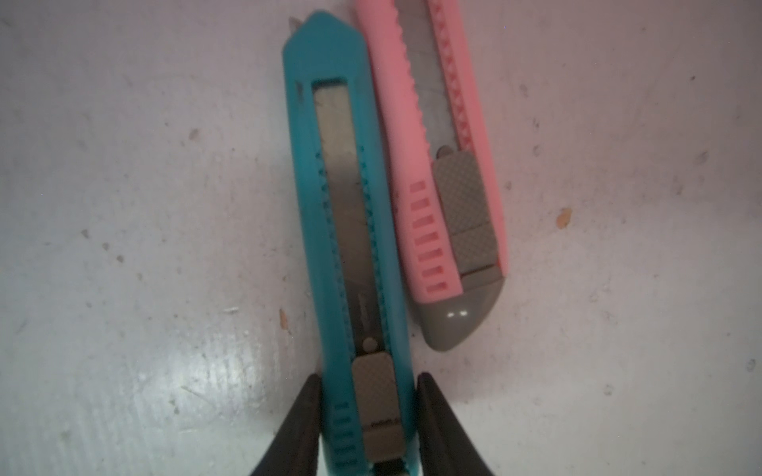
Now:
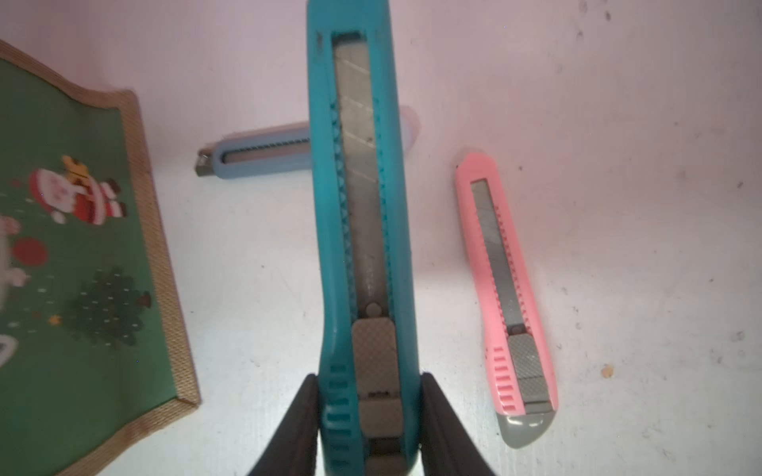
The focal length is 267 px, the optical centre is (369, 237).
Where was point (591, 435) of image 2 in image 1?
[534, 312]
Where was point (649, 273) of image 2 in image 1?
[632, 65]
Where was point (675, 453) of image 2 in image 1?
[618, 314]
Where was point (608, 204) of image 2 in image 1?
out of view
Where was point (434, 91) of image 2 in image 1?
out of view
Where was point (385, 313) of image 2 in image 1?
moved
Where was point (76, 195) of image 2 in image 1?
out of view
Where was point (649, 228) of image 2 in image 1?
out of view
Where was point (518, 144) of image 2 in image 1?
out of view
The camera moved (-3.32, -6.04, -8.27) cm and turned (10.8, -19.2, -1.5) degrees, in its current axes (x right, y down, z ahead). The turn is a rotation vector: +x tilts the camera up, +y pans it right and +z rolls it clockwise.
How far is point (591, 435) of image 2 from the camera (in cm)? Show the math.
In image 1: (534, 312)
Lens distortion: small, but non-square pixels can throw off triangulation
Depth by eye ≈ 15.6 cm
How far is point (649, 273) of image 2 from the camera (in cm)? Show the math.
In image 1: (632, 65)
Lens distortion: small, but non-square pixels can throw off triangulation
Depth by eye ≈ 15.4 cm
